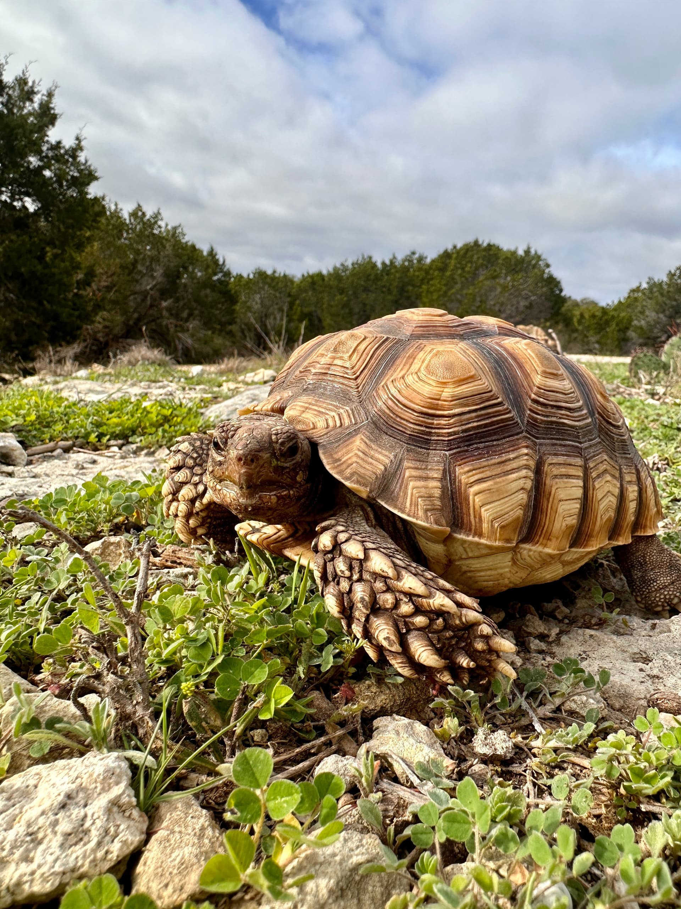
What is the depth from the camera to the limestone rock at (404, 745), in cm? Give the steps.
Opposite edges: (372, 722), (454, 766)
Physical size across the line of sight ≈ 2.8 cm
Apparent size = √((454 − 372)² + (766 − 722)²) = 93 px
Focal length ≈ 690 px
Distance from the camera = focal length × physical size ÷ apparent size = 690 × 2.8 ÷ 93 = 20.8 cm
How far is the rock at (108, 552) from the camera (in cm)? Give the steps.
Opposite edges: (84, 548), (132, 548)
Physical size across the line of sight ≈ 2.2 cm
Apparent size = 132 − 84 = 48 px
Distance from the camera = focal length × physical size ÷ apparent size = 690 × 2.2 ÷ 48 = 31.6 cm
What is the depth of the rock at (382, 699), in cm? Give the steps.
Opposite edges: (333, 696), (431, 702)
Physical size across the line of sight ≈ 3.3 cm
Apparent size = √((431 − 333)² + (702 − 696)²) = 98 px
Distance from the camera = focal length × physical size ÷ apparent size = 690 × 3.3 ÷ 98 = 23.2 cm
